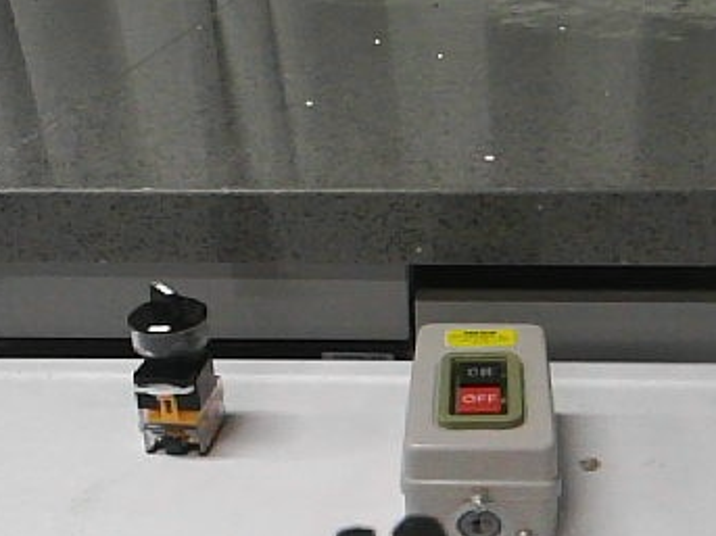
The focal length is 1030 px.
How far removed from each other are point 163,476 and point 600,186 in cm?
24.0

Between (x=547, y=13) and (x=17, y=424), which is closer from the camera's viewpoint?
(x=17, y=424)

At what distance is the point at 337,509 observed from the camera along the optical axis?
0.42m

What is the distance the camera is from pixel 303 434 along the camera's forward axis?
473 millimetres

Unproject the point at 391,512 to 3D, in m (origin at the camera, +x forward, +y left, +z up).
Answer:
(0.416, -0.014, -0.100)

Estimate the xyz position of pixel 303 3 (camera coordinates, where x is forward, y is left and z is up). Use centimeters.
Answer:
(100.7, 5.2, 25.4)

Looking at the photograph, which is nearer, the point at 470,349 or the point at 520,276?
the point at 470,349

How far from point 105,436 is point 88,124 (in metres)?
0.23

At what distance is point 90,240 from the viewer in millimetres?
518

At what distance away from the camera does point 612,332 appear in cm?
51.8

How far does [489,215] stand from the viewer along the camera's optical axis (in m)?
0.49

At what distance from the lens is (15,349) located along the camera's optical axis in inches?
22.17

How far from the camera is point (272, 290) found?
1.742 ft

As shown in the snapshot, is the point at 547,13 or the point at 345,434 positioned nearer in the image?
the point at 345,434

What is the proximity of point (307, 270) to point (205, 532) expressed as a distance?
15.7 centimetres

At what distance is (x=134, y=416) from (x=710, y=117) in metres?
0.35

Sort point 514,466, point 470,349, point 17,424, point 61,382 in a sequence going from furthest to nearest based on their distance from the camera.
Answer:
point 61,382 → point 17,424 → point 470,349 → point 514,466

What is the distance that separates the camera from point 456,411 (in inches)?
15.26

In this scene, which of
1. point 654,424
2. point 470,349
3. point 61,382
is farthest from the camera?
point 61,382

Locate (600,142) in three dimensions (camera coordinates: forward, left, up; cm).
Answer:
(55.1, -12.9, 6.7)

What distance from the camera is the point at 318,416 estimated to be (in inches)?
19.20

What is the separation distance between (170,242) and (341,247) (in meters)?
0.09

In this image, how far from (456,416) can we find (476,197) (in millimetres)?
137
